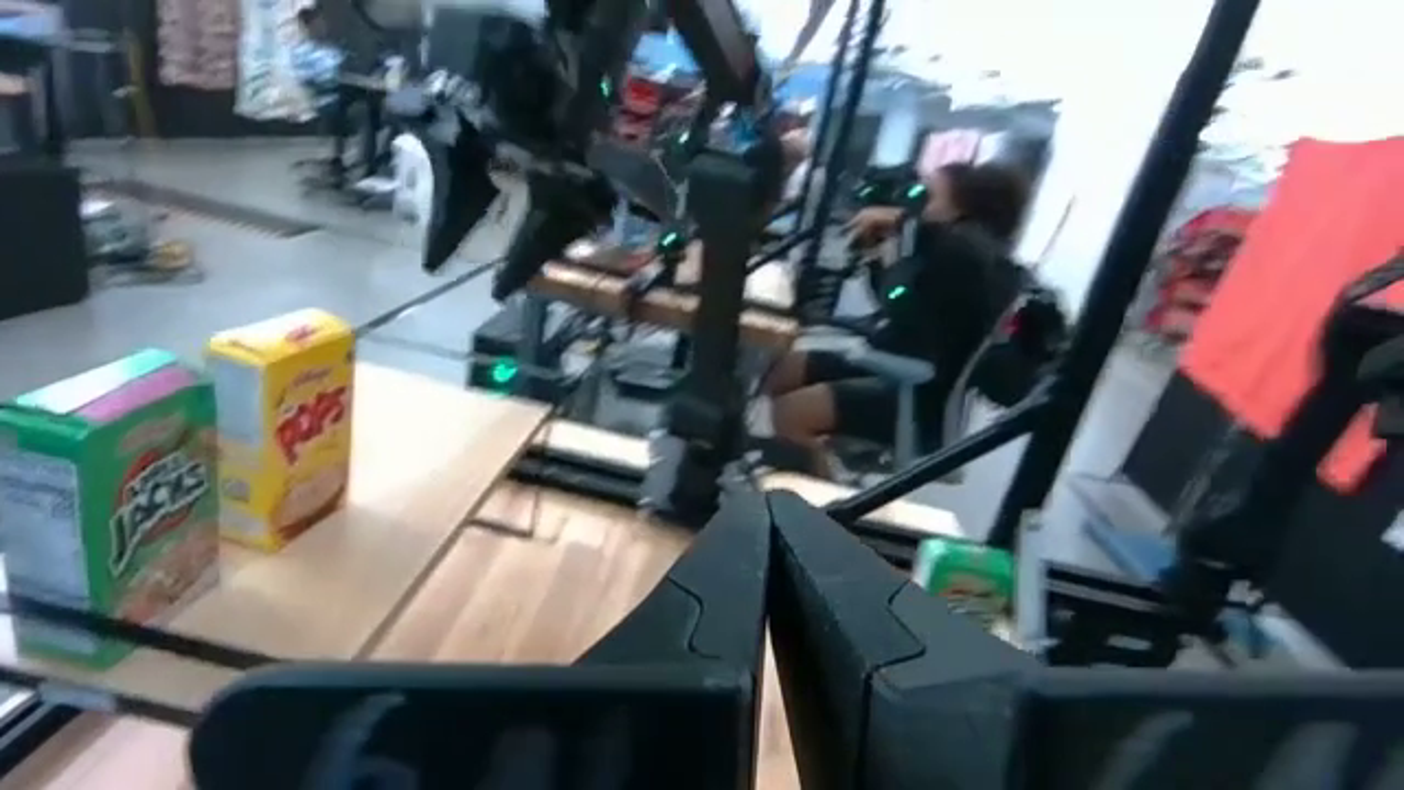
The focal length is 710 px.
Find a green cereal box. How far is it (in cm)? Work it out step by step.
Pixel: (110, 503)
Opposite edges: (108, 365), (108, 615)
Apparent span = 615 − 365 = 250 px
True span ≈ 11.1 cm
Distance = focal length × true span / apparent span = 710 × 11.1 / 250 = 31.5 cm
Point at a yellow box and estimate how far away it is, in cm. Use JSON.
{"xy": [279, 363], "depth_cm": 37.9}
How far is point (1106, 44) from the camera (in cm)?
435.2
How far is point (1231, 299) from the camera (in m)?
3.420
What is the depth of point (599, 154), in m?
0.381
